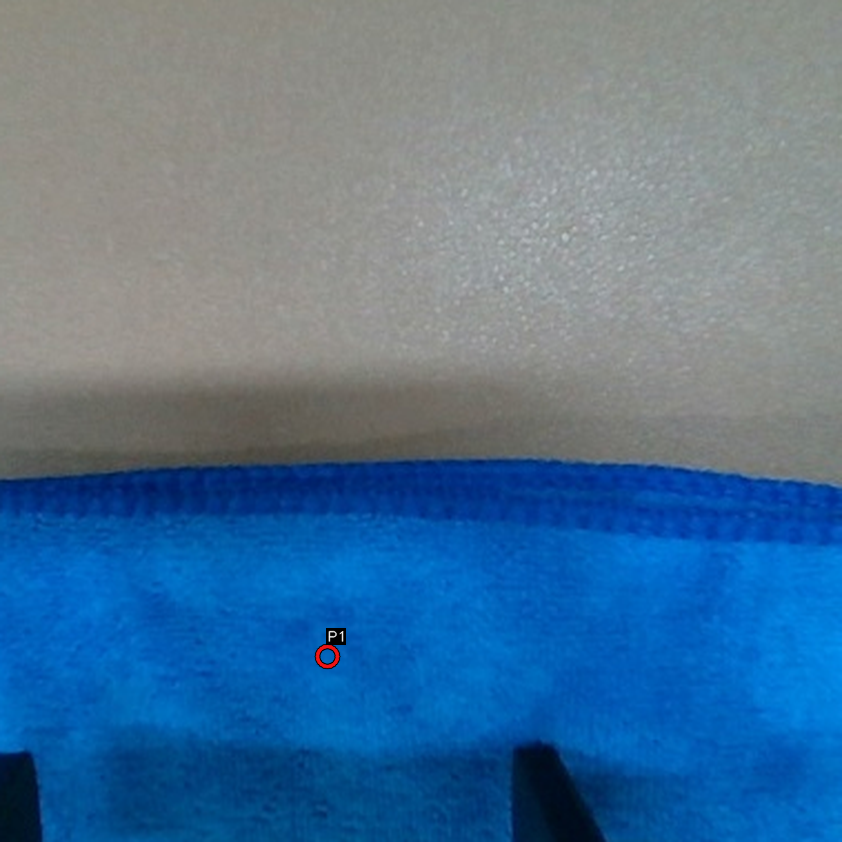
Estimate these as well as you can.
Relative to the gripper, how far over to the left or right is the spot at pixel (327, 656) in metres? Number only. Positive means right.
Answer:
+0.010
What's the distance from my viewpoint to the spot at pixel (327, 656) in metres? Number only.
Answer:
0.149
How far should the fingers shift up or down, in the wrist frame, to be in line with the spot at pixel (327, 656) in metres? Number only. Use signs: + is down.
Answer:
-0.027
